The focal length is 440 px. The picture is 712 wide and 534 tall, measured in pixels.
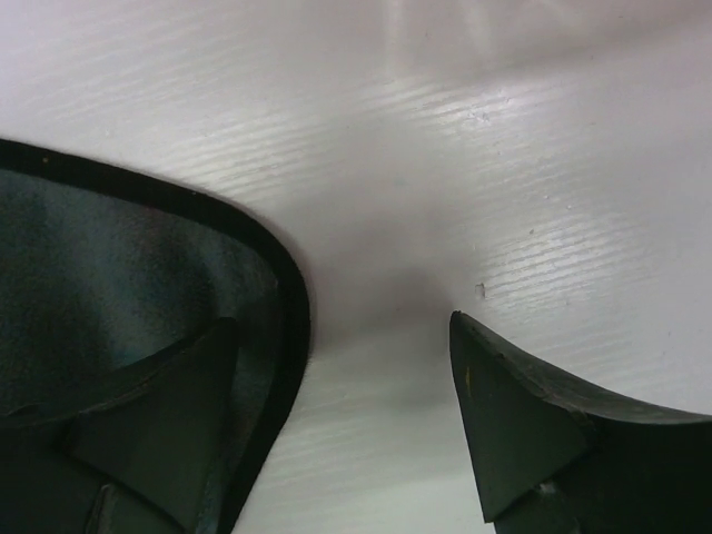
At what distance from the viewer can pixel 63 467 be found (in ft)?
0.204

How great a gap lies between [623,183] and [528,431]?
0.321 ft

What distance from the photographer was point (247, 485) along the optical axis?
171mm

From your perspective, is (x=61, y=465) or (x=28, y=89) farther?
(x=28, y=89)

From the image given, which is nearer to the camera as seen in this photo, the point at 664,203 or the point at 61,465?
the point at 61,465

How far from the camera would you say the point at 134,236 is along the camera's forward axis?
0.150 m

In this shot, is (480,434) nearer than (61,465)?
No

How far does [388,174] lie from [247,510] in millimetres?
146

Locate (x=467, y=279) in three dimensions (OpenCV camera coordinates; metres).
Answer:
(0.037, 0.003, 0.150)

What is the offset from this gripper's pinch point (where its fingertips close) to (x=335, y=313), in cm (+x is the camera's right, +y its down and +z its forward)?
(-0.3, -0.4, 0.6)

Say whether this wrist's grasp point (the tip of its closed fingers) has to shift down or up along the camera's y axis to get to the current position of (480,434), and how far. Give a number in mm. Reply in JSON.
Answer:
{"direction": "down", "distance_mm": 24}

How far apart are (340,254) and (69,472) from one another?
10.0 centimetres

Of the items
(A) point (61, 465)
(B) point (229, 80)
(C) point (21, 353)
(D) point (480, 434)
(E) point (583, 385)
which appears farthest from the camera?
(C) point (21, 353)

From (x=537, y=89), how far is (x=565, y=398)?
9.8 cm

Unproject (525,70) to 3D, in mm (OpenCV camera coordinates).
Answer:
(51, -61, 133)

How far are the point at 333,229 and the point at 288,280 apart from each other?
0.023 meters

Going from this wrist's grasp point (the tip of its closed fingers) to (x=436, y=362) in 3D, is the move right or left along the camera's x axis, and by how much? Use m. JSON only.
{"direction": "right", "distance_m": 0.034}

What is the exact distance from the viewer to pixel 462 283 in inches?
5.94

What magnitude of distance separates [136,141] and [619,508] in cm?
15.6

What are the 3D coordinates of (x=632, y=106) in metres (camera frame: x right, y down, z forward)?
(0.084, -0.050, 0.134)

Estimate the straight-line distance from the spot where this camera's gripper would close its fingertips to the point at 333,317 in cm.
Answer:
0.8

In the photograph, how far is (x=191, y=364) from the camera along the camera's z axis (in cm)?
10.8

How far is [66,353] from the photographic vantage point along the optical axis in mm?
158

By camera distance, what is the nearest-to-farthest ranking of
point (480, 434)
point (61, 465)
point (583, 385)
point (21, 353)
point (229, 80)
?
1. point (61, 465)
2. point (583, 385)
3. point (480, 434)
4. point (229, 80)
5. point (21, 353)

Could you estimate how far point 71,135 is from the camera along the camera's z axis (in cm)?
14.3

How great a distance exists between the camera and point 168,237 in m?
0.149

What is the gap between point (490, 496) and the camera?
0.107 m
